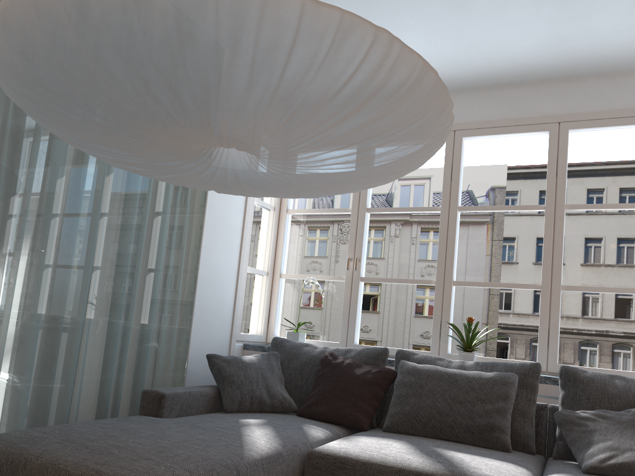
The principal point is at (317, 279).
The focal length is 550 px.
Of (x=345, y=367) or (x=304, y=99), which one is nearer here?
(x=304, y=99)

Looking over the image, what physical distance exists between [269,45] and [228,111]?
0.80ft

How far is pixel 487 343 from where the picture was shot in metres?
56.4

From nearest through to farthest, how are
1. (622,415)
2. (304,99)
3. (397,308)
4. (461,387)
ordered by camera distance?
(304,99) < (622,415) < (461,387) < (397,308)

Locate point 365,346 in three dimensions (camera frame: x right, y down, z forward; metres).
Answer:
(0.35, 0.49, 4.01)

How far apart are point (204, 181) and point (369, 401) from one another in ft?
5.30

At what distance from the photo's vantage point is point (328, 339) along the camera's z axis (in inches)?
2553

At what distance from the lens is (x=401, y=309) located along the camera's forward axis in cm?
6166

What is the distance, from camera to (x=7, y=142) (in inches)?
93.1

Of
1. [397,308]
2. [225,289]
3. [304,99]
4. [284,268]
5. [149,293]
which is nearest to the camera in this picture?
[304,99]

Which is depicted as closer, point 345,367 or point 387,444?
point 387,444

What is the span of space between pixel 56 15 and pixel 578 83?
3401 mm

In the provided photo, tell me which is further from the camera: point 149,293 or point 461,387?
point 149,293

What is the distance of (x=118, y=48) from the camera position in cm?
126

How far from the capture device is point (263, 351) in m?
4.00

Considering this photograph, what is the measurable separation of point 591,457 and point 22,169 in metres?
2.81

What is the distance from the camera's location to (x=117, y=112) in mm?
1496

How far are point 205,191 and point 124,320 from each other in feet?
3.44

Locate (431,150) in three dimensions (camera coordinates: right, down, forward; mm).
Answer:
(373, -423, 1800)

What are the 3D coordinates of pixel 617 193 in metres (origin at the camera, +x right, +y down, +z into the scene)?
(28.44, -8.10, 51.92)

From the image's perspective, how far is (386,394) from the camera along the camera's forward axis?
3318mm

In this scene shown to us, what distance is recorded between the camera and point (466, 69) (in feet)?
12.1

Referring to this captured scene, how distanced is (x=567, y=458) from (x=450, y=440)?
1.84ft
